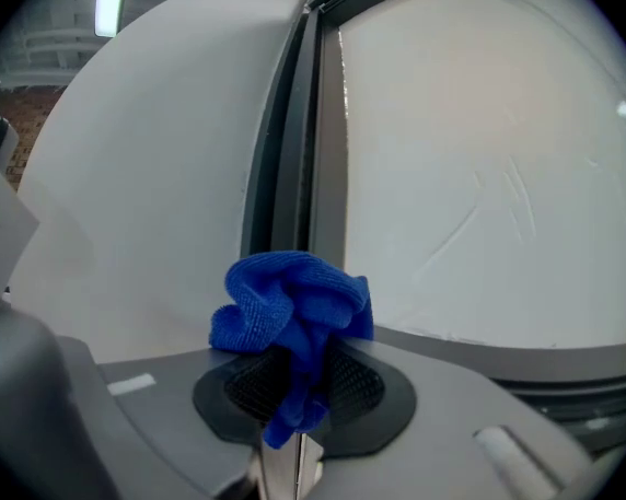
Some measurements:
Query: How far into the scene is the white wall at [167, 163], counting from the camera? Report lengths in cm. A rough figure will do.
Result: 15 cm.
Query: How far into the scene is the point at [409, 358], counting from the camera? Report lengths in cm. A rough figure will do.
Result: 6 cm.
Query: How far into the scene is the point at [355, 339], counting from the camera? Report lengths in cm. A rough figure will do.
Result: 9 cm.
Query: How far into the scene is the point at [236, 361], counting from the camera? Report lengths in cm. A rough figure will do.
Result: 6 cm.
